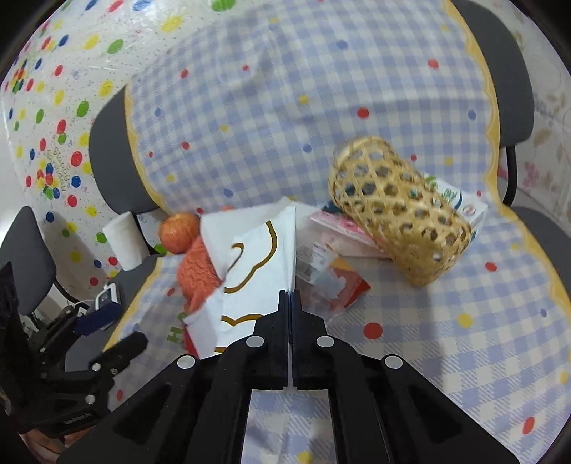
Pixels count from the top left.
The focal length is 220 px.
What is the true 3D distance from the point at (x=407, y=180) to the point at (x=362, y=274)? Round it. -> ~10 cm
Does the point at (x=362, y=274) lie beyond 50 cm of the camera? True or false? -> false
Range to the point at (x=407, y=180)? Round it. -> ~16 cm
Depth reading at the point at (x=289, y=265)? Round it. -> ~14 cm
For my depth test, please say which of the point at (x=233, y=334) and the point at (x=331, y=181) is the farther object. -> the point at (x=331, y=181)
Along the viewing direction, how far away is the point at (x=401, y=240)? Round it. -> ~15 cm
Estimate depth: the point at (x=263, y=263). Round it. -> ~16 cm
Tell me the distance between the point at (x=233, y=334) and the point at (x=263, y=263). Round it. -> ~5 cm
